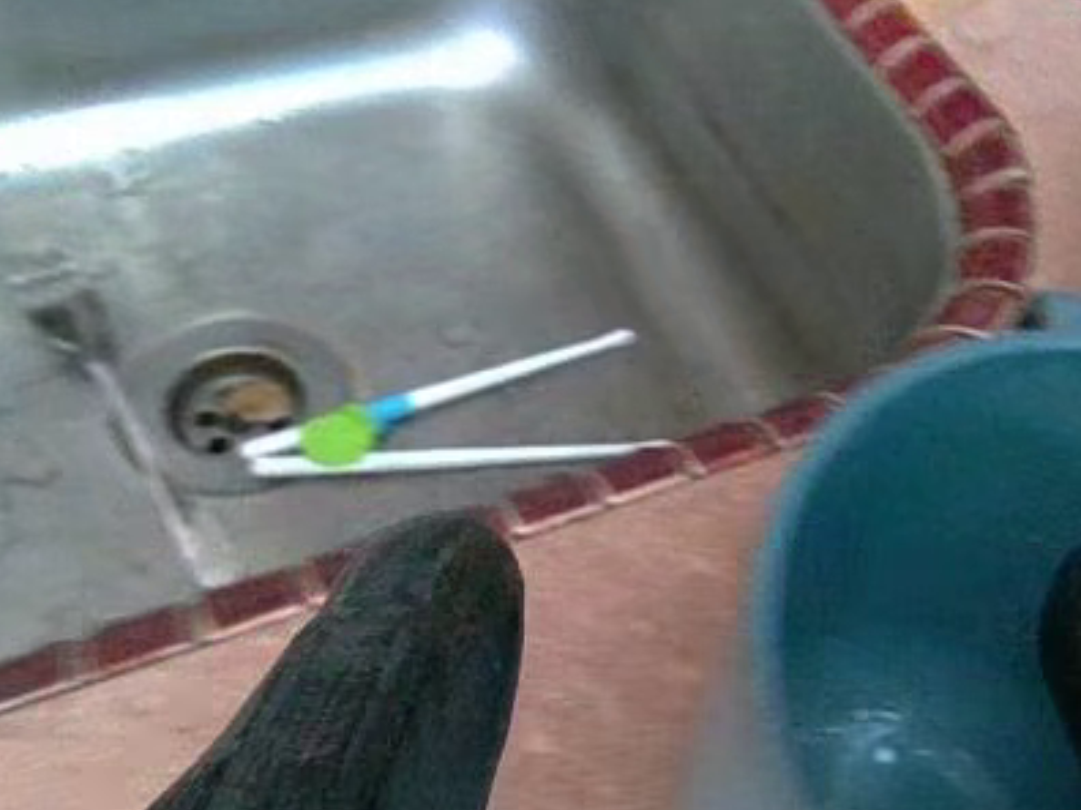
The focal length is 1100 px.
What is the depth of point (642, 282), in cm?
46.0
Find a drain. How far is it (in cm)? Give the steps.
Position in the image: (236, 380)
Opposite edges: (156, 441), (335, 352)
Size in the image = √((335 - 156)² + (441 - 352)²) = 200 px
Actual size ≈ 7.3 cm
Distance from the camera = focal length × actual size / size in the image = 1100 × 7.3 / 200 = 40.1 cm
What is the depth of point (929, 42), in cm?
32.5
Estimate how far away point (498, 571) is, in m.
0.095
